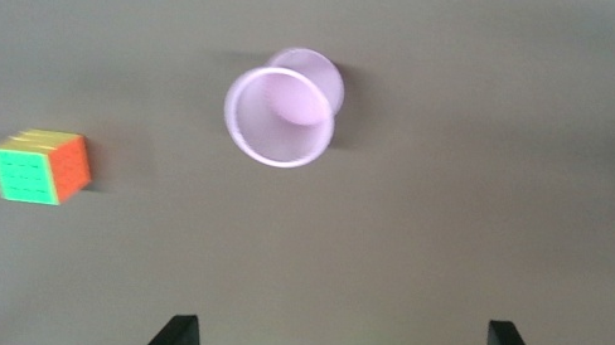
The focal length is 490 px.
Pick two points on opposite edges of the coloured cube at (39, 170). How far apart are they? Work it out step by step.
Physical size ≈ 8.2 cm
Opposite edges: (39, 130), (39, 202)
Size in the image = 202 - 130 = 72 px
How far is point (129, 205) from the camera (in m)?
0.58
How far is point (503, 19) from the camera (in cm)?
46.0
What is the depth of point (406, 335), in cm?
62.6
